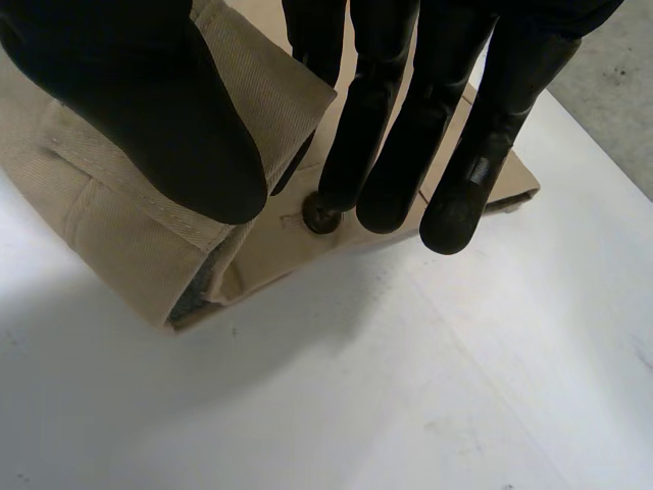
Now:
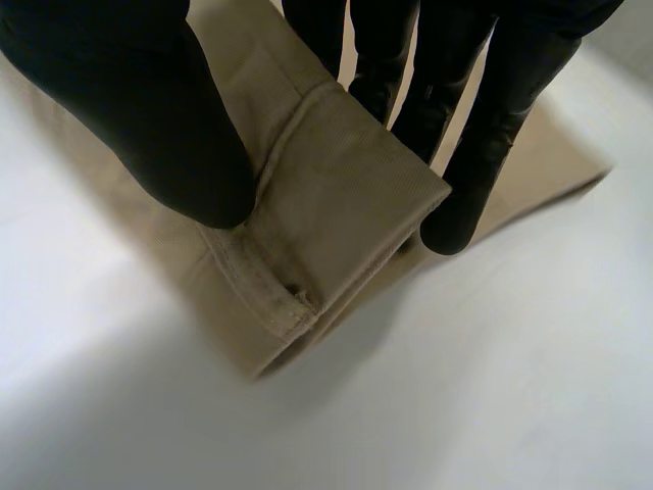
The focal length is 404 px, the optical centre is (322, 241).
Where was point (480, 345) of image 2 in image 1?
[378, 346]
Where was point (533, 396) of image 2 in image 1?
[422, 401]
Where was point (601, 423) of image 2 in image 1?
[483, 432]
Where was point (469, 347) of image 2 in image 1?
[367, 347]
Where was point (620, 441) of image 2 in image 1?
[497, 450]
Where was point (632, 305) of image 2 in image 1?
[529, 325]
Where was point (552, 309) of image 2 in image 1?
[455, 320]
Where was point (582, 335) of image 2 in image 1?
[479, 347]
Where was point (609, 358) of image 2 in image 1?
[501, 372]
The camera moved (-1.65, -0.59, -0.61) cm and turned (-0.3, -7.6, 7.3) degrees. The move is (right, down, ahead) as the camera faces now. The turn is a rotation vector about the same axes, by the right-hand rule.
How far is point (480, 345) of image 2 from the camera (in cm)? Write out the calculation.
Same point in image 1: (378, 346)
Lens distortion: small
Without the rotation = (378, 346) rotated by (0.3, 7.6, -7.3) degrees = (447, 335)
Parallax in x = 447 - 480 = -33 px
Pixels from centre = 447 - 322 = 125 px
Depth = (focal length * move right - pixels from centre * move ahead) / parallax = (404 * (-1.65) - 125 * (-0.61)) / (-33) = (-666.6 - (-76.25)) / (-33) = -590.35 / (-33) = 17.9 cm
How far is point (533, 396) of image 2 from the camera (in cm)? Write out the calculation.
Same point in image 1: (422, 401)
Lens distortion: small
Without the rotation = (422, 401) rotated by (0.3, 7.6, -7.3) degrees = (501, 388)
Parallax in x = 501 - 533 = -32 px
Pixels from centre = 501 - 322 = 179 px
Depth = (focal length * move right - pixels from centre * move ahead) / parallax = (404 * (-1.65) - 179 * (-0.61)) / (-32) = (-666.6 - (-109.19)) / (-32) = -557.41 / (-32) = 17.4 cm
